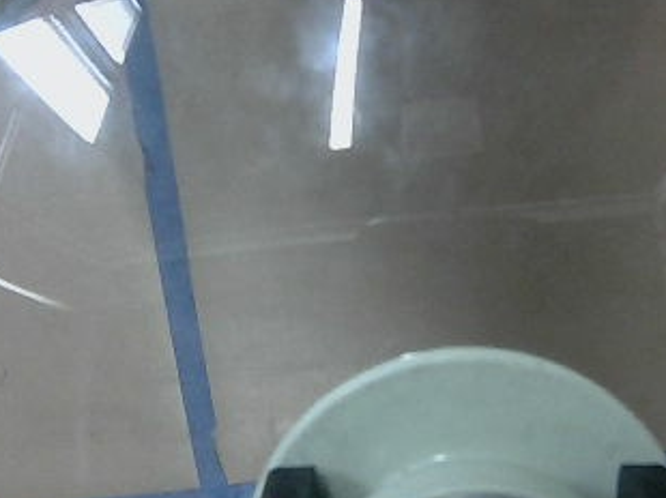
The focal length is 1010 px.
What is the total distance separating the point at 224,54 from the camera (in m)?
0.28

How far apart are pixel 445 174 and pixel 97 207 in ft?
0.36

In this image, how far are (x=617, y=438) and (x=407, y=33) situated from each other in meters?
0.17

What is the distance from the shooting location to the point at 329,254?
1.098ft

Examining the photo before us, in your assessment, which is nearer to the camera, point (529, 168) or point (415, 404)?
point (415, 404)

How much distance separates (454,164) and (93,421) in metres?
0.16

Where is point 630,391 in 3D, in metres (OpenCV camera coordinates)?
(0.105, 0.050, 0.346)

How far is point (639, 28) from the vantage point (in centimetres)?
29.9

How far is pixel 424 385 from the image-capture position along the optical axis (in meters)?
0.15

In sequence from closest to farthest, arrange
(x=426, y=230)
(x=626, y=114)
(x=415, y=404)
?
(x=415, y=404)
(x=626, y=114)
(x=426, y=230)

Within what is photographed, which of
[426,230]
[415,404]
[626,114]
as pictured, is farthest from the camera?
[426,230]

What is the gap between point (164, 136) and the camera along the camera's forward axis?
303 mm

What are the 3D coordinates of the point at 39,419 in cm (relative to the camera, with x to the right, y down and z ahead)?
(-10.2, 6.0, 35.8)

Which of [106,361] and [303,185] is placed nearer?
[303,185]

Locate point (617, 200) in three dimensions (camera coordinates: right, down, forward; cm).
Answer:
(9.3, -1.6, 32.4)

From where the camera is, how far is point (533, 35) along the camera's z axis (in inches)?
11.87

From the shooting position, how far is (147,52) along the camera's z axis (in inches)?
10.80

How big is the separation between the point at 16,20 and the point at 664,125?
0.20 meters

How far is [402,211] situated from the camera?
1.097 feet

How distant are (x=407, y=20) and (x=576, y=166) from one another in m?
0.08

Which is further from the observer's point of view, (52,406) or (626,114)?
(52,406)

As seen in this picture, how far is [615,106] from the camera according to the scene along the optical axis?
1.026 feet

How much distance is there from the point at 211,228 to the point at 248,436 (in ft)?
0.26
